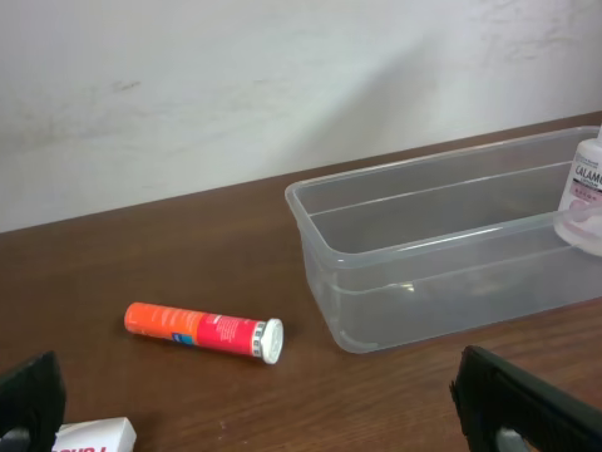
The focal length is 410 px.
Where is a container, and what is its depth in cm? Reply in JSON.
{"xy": [439, 258], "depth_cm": 26.7}
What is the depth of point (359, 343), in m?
0.308
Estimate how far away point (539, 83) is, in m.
0.676
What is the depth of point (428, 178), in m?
0.383
